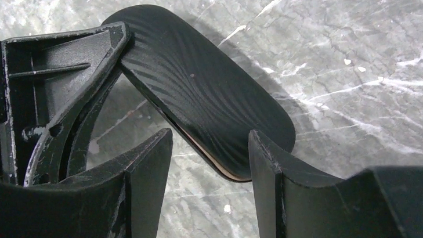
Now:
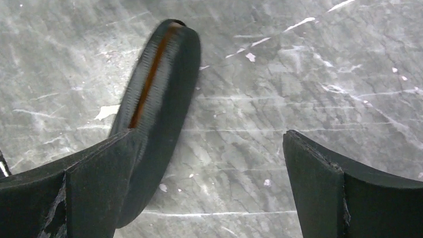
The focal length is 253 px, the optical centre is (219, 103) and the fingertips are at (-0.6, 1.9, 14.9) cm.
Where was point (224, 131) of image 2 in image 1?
[177, 157]
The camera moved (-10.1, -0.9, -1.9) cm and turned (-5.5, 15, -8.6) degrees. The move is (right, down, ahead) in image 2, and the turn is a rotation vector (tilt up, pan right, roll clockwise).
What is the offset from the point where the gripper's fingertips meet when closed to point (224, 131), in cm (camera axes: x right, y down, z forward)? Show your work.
Same point in image 1: (177, 157)
Lens distortion: small
Corrected for the turn = (177, 157) rotated by (5.5, -15, 8.6) degrees = (99, 123)
Parallax in x = 99 - 224 = -125 px
Pixels from centre = 99 - 219 = -120 px
Depth = (focal length × move right - pixels from centre × move ahead) / parallax = (253 × (-10.1) - (-120) × (-1.9)) / (-125) = (-2555.3 - 228) / (-125) = -2783.3 / (-125) = 22.3 cm
Right of the camera = (x - centre x) × depth / focal length = (224 - 219) × 22.3 / 253 = 0.4 cm
Down from the camera = (y - centre y) × depth / focal length = (131 - 103) × 22.3 / 253 = 2.5 cm
Offset = (right, down, depth) - fingertips = (0.4, 2.5, 22.3) - (-0.6, 1.9, 14.9) = (1.0, 0.6, 7.4) cm
Between the fingers? no
